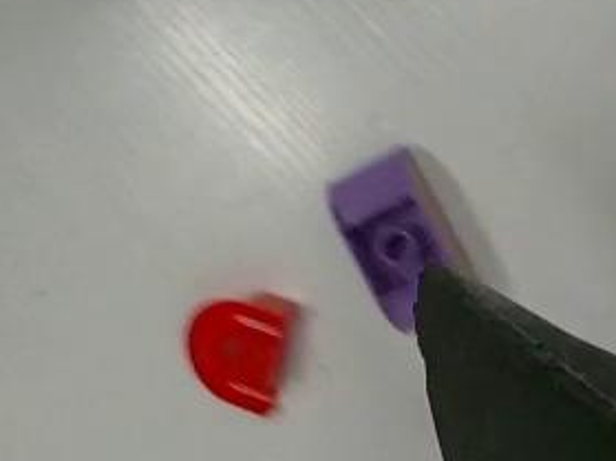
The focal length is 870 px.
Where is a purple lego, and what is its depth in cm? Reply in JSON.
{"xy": [385, 210], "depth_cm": 30.6}
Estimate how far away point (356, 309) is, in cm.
33.5
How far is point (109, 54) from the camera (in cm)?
37.1
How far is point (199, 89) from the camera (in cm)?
35.4
